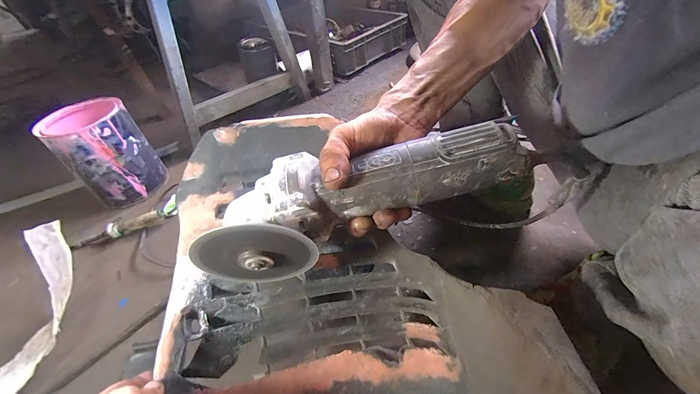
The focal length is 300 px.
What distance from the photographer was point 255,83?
853 mm

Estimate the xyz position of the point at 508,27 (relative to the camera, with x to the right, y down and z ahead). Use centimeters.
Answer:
(16.3, -17.5, 30.9)

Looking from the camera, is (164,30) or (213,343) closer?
(213,343)

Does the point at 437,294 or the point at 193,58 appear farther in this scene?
the point at 193,58

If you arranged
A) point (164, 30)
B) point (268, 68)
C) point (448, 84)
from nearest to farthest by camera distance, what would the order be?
point (448, 84) → point (164, 30) → point (268, 68)

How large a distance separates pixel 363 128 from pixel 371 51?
968mm

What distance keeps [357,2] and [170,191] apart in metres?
1.03

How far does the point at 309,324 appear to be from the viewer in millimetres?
350

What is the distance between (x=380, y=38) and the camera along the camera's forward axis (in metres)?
1.10

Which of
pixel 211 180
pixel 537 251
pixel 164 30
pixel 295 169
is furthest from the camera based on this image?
pixel 164 30

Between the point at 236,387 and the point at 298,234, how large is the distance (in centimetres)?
18.6

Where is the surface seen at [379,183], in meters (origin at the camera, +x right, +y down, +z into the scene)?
(0.024, -0.011, 0.243)

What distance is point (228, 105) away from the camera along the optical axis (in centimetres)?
81.0

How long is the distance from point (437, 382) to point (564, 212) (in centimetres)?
40.0

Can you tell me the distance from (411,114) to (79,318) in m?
0.59

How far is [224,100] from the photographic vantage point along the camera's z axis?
2.609ft

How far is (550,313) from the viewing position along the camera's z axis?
20.3cm

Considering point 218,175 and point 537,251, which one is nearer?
point 218,175

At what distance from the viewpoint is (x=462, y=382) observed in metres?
0.31

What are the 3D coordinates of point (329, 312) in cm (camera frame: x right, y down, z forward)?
(-2.4, 13.6, 35.4)

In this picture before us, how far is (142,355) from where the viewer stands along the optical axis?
440 mm

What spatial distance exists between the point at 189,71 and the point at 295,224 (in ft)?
3.90

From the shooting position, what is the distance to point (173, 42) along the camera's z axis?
2.203 ft
